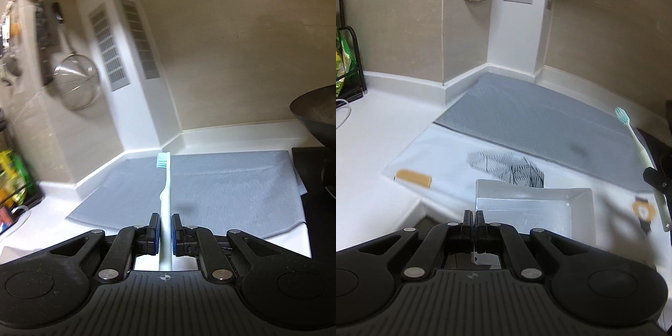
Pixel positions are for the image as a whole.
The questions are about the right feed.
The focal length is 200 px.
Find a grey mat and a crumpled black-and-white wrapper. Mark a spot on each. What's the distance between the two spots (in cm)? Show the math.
Grey mat: at (532, 116), depth ≈ 43.7 cm
Crumpled black-and-white wrapper: at (505, 166), depth ≈ 32.0 cm
Gap in the image plane ≈ 14.1 cm
Depth gap = 43.7 - 32.0 = 11.7 cm
Total distance = √(gap in the image plane² + depth gap²) = √(14.1² + 11.7²) = 18.3 cm
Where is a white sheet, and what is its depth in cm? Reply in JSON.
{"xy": [446, 159], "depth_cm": 31.9}
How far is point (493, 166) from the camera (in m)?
0.317
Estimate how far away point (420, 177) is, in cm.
28.8
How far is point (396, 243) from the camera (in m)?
0.079
